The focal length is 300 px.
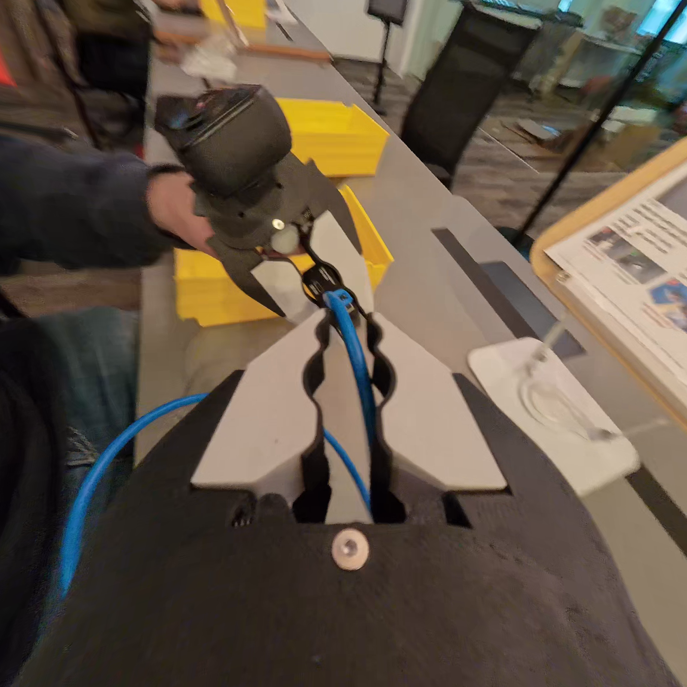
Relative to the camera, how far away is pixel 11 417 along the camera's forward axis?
287mm

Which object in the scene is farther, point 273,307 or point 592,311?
point 592,311

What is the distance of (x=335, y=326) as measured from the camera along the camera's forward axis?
177mm

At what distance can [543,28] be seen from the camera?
397.1cm

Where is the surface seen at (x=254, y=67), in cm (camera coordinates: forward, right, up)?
(125.0, -36.6, 114.4)

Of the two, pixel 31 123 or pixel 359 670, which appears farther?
pixel 31 123

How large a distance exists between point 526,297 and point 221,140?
636 mm

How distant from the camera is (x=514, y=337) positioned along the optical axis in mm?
522

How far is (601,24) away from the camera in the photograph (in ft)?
14.479

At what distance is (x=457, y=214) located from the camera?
753mm

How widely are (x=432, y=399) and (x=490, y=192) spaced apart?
9.660ft

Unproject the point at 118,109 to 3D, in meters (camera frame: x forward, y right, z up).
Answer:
(2.229, -1.636, 1.710)

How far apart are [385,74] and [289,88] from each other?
4278mm

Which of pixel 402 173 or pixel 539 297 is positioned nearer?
pixel 539 297

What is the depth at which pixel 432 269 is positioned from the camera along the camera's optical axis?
0.605m

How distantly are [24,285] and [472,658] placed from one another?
5.986ft

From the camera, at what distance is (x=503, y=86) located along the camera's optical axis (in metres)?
0.977
